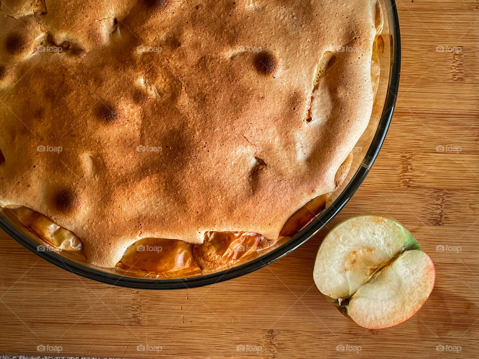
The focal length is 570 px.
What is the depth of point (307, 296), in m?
0.351
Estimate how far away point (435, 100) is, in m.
0.347
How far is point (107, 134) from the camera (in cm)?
28.6
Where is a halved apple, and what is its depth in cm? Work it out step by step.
Pixel: (374, 271)
Endpoints: (324, 239), (423, 302)
Span in pixels = √((423 - 324)² + (302 - 239)²) = 117 px
Physical span ≈ 6.9 cm
Depth = focal length · physical span / span in pixels = 570 · 6.9 / 117 = 33.6 cm
